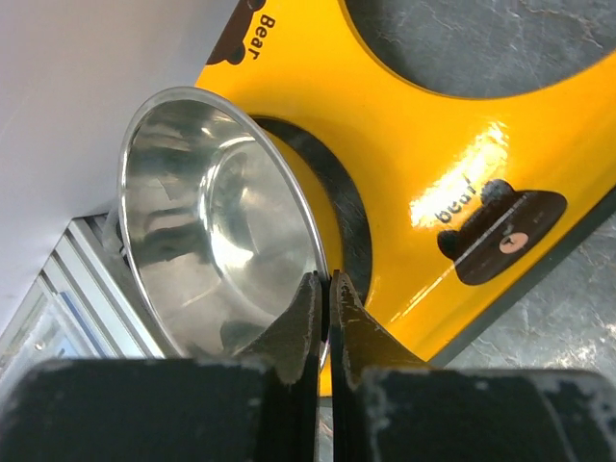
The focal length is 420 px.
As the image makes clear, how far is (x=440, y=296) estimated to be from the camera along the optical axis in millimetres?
175

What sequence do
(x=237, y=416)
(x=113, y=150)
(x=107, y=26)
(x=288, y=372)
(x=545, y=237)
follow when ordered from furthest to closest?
(x=113, y=150) → (x=107, y=26) → (x=545, y=237) → (x=288, y=372) → (x=237, y=416)

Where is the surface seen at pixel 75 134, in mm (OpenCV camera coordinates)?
(-151, -63, 279)

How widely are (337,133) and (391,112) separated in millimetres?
26

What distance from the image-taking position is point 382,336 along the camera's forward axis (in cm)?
8.9

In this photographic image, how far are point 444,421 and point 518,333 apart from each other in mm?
197

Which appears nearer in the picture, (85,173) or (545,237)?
(545,237)

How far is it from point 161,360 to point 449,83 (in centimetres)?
19.9

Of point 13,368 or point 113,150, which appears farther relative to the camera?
point 13,368

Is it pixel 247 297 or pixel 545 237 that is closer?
pixel 545 237

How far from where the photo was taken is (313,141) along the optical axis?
0.620 feet

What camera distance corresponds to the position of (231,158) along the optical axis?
7.86 inches

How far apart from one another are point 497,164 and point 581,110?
0.032m

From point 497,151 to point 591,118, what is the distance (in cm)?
3.2

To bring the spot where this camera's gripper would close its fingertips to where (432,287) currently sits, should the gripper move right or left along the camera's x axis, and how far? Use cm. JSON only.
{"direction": "right", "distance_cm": 4.6}

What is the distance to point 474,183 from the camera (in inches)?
6.17

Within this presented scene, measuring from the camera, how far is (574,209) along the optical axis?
0.533ft

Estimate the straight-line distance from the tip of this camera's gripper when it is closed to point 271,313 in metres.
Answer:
0.063

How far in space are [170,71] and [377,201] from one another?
0.184m

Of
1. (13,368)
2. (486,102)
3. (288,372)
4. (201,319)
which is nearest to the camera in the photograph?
(288,372)

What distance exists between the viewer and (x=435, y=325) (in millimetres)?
187

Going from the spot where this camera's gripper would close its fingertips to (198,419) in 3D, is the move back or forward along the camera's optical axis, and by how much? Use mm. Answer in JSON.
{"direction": "back", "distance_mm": 118}

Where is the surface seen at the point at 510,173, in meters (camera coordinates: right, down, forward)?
(0.076, -0.021, 0.150)

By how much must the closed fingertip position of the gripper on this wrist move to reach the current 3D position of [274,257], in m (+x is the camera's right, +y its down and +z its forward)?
(-0.023, -0.006, 0.051)

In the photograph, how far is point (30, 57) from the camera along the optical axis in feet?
0.713

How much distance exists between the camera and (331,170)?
0.187m

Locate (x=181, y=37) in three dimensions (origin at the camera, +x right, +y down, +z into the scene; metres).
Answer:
(-0.078, -0.121, 0.263)
